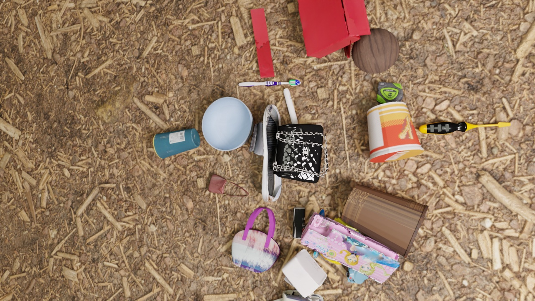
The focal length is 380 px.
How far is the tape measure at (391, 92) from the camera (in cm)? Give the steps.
Endpoints: (377, 92), (403, 92)
Real span ≈ 6.6 cm
Span in the image = 403 − 377 = 26 px
Distance from the camera = focal length × real span / span in the image = 380 × 6.6 / 26 = 96.5 cm
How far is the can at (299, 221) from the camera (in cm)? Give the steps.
Endpoints: (299, 207), (298, 238)
Real span ≈ 8.3 cm
Span in the image = √((299 − 298)² + (238 − 207)²) = 31 px
Distance from the camera = focal length × real span / span in the image = 380 × 8.3 / 31 = 101.7 cm
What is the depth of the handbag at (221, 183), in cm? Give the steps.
Endpoints: (209, 181), (248, 194)
Real span ≈ 11.9 cm
Span in the image = √((248 − 209)² + (194 − 181)²) = 41 px
Distance from the camera = focal length × real span / span in the image = 380 × 11.9 / 41 = 110.3 cm
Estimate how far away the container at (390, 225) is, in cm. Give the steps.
Endpoints: (346, 201), (417, 232)
Real span ≈ 18.7 cm
Span in the image = √((417 − 346)² + (232 − 201)²) = 77 px
Distance from the camera = focal length × real span / span in the image = 380 × 18.7 / 77 = 92.3 cm
